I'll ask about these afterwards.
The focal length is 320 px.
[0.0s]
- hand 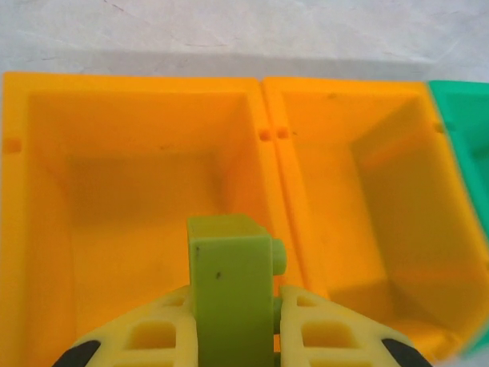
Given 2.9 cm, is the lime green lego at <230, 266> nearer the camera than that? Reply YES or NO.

NO

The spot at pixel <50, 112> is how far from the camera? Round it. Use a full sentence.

In this image, the depth of the spot at pixel <50, 112> is roughly 15 cm.

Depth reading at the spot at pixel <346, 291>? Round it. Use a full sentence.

The spot at pixel <346, 291> appears at a camera distance of 23 cm.

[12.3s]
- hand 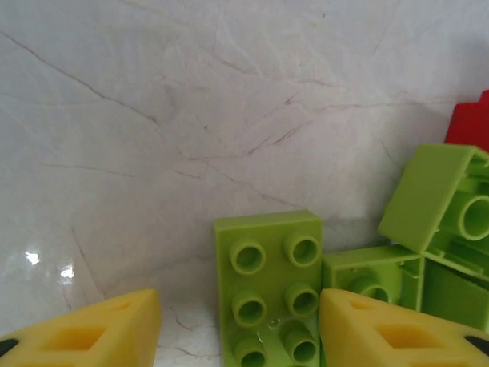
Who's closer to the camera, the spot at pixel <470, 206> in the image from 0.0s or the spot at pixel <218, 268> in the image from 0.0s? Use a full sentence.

For the spot at pixel <470, 206> in the image from 0.0s versus the spot at pixel <218, 268> in the image from 0.0s, closer to the camera is the spot at pixel <218, 268> in the image from 0.0s.

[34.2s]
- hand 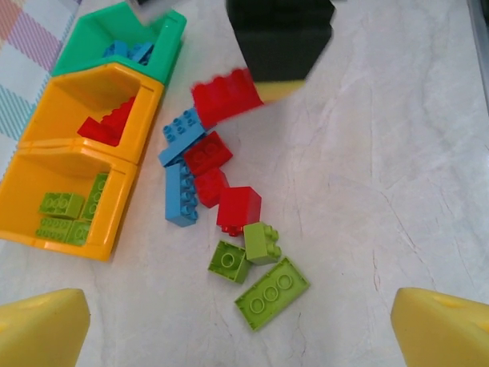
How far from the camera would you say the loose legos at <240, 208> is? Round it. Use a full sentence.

In this image, the depth of the loose legos at <240, 208> is roughly 30 cm.

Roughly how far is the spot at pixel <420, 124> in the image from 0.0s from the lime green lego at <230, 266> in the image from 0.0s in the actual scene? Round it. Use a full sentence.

Measured in 3D, the distance from the spot at pixel <420, 124> in the image from 0.0s to the lime green lego at <230, 266> in the image from 0.0s is 20 cm.

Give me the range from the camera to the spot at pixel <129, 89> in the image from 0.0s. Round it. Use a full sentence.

The camera is separated from the spot at pixel <129, 89> in the image from 0.0s by 15 cm.

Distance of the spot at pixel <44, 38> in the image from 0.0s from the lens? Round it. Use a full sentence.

The z-distance from the camera to the spot at pixel <44, 38> in the image from 0.0s is 22 cm.

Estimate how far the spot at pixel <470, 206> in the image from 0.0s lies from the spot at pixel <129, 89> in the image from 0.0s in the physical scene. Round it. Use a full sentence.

The direct distance between the spot at pixel <129, 89> in the image from 0.0s and the spot at pixel <470, 206> in the image from 0.0s works out to 20 cm.

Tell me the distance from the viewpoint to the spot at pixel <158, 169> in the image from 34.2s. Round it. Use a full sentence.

The spot at pixel <158, 169> in the image from 34.2s has a depth from the camera of 40 cm.

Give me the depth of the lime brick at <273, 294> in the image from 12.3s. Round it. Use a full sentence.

The picture puts the lime brick at <273, 294> in the image from 12.3s at a depth of 9 cm.

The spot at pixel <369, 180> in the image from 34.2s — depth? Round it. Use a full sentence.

The picture puts the spot at pixel <369, 180> in the image from 34.2s at a depth of 29 cm.

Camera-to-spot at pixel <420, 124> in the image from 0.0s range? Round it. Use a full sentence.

The spot at pixel <420, 124> in the image from 0.0s lies at roughly 21 cm from the camera.

